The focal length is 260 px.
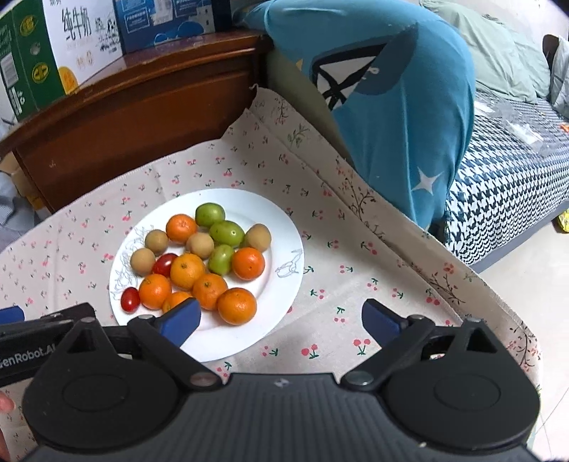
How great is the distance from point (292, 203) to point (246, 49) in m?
0.240

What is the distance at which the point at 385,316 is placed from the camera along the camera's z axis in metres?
0.102

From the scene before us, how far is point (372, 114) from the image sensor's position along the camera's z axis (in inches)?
6.99

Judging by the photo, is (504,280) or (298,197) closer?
(298,197)

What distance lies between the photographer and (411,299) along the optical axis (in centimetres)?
22.2

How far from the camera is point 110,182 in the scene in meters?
0.359

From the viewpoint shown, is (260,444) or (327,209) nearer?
(260,444)

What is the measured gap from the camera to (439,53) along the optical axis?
0.114 metres

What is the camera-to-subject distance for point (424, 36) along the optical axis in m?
0.112

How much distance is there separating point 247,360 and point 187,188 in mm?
243

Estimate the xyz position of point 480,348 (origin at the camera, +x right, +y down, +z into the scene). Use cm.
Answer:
(6.8, 3.8, 6.6)

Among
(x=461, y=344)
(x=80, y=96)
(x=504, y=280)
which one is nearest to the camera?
(x=461, y=344)

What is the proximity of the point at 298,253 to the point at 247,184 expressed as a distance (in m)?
0.140

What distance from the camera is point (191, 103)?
0.358 m

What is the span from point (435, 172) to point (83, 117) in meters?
0.456

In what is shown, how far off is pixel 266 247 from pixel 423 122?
0.579 feet

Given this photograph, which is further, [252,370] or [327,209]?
[327,209]

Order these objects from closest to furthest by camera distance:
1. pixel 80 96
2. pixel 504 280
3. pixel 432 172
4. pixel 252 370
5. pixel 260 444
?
pixel 260 444, pixel 432 172, pixel 252 370, pixel 80 96, pixel 504 280

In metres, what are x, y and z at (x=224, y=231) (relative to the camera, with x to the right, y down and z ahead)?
(-0.055, -0.007, 0.256)

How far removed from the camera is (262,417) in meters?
0.044

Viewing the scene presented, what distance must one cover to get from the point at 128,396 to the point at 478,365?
8.7 cm

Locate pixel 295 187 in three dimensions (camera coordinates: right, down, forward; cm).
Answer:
(1.7, -6.2, 31.9)

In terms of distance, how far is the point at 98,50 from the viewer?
317 mm
